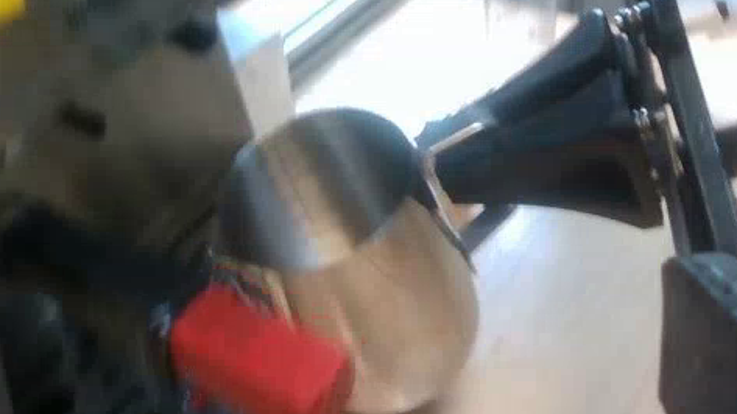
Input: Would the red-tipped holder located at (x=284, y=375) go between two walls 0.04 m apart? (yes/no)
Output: yes
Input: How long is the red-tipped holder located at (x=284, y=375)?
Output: 1.9 in
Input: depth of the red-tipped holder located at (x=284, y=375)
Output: 9.0 in
